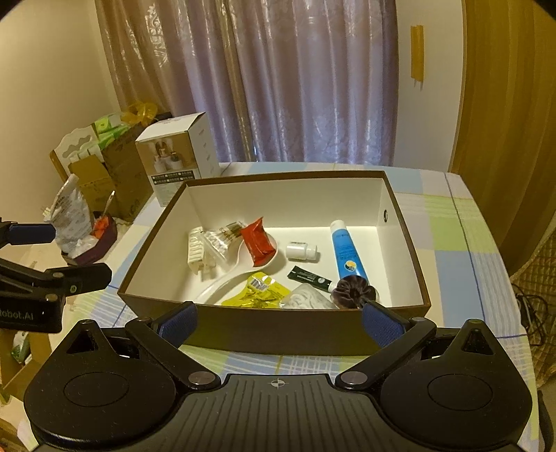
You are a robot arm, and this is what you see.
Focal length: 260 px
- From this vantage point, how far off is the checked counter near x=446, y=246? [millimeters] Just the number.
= 402
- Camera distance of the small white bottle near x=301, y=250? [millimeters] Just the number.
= 411
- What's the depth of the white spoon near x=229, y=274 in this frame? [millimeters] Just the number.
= 401
